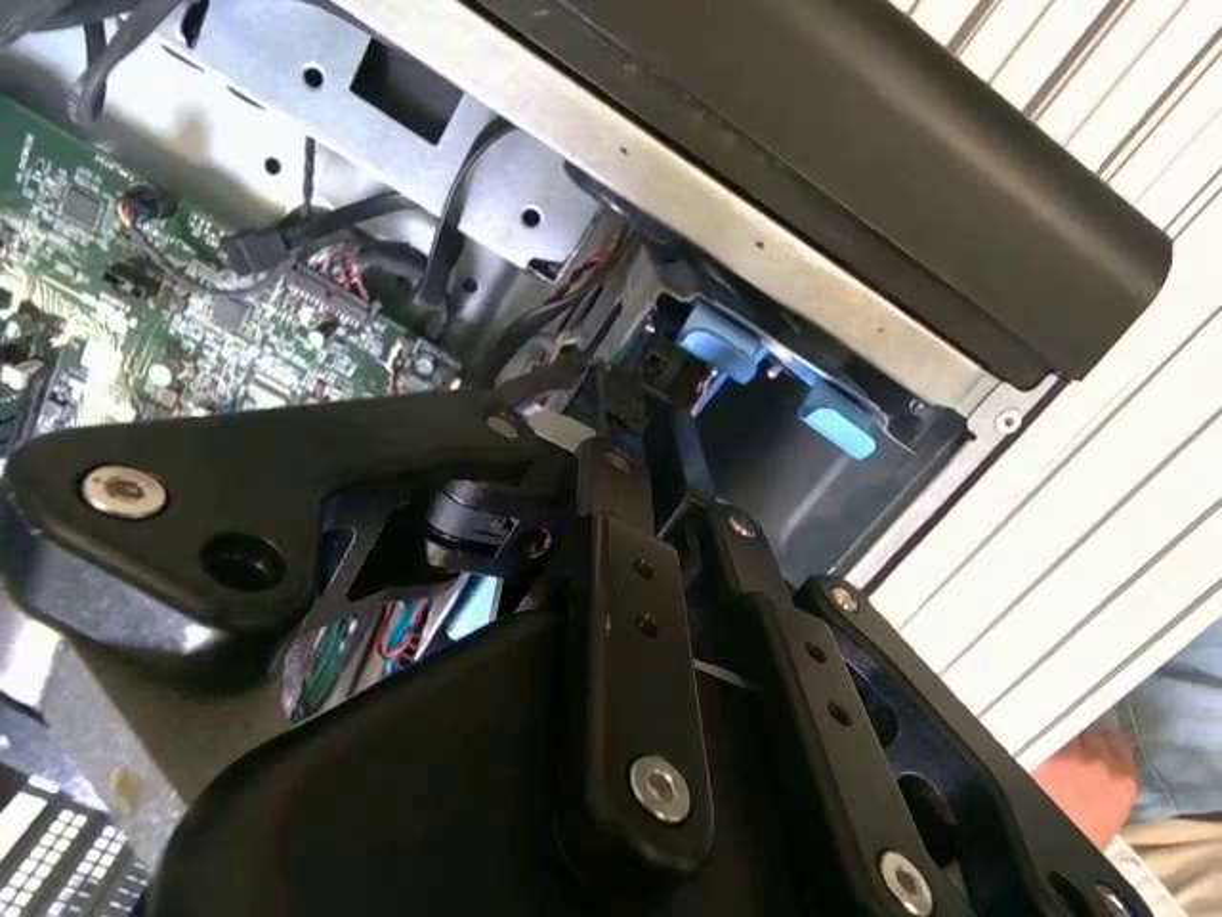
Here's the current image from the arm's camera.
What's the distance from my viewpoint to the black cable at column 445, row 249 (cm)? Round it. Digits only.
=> 20
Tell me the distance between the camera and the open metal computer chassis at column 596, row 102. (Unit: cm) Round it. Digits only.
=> 12
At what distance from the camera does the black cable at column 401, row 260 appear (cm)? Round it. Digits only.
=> 27
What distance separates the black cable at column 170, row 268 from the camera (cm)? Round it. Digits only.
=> 28
